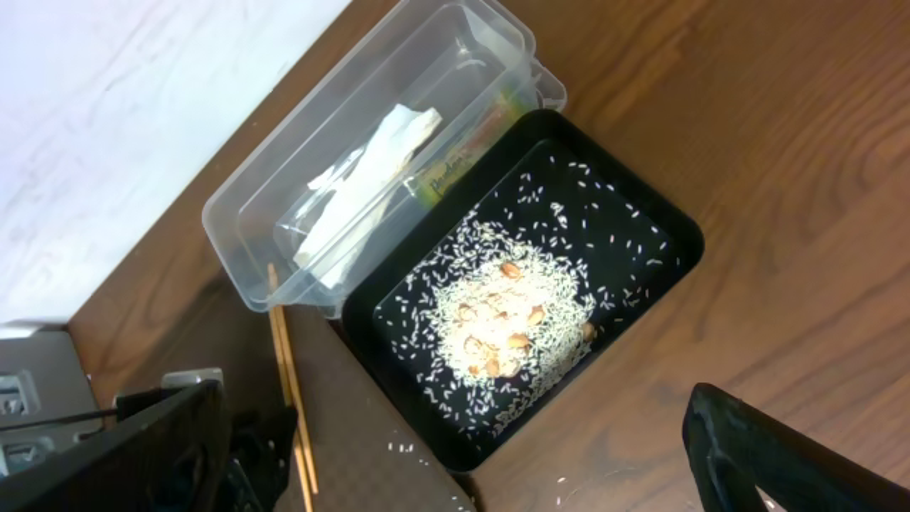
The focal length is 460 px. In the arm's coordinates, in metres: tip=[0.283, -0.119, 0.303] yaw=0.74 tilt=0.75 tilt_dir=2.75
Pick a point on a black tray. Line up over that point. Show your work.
Black tray: at (633, 219)
Spot straight below the gripper: (591, 379)
Error right in the image ≈ 0.042 m
Error up in the image ≈ 0.131 m
Image right, in the arm's axes = (cos(yaw), sin(yaw)) = (cos(0.74), sin(0.74)) = (0.738, 0.674)
Image up, in the arm's axes = (-sin(yaw), cos(yaw)) = (-0.674, 0.738)
Move = error right × image right + error up × image up = 0.042 × (0.738, 0.674) + 0.131 × (-0.674, 0.738) = (-0.057, 0.125) m
Goal = tip + move = (0.283, -0.119) + (-0.057, 0.125) = (0.226, 0.006) m
Distance to move = √((-0.057)² + 0.125²) = 0.137 m
Lined up before the move (within 0.02 m)? 0.137 ≥ 0.02, so no
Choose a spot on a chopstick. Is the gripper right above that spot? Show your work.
Chopstick: at (286, 364)
Spot straight below the gripper: (591, 379)
Error right in the image ≈ -0.304 m
Error up in the image ≈ 0.010 m
Image right, in the arm's axes = (cos(yaw), sin(yaw)) = (cos(0.74), sin(0.74)) = (0.738, 0.674)
Image up, in the arm's axes = (-sin(yaw), cos(yaw)) = (-0.674, 0.738)
Move = error right × image right + error up × image up = -0.304 × (0.738, 0.674) + 0.010 × (-0.674, 0.738) = (-0.231, -0.198) m
Goal = tip + move = (0.283, -0.119) + (-0.231, -0.198) = (0.052, -0.317) m
Distance to move = √((-0.231)² + (-0.198)²) = 0.304 m
Lined up (within 0.02 m)? 0.304 ≥ 0.02, so no
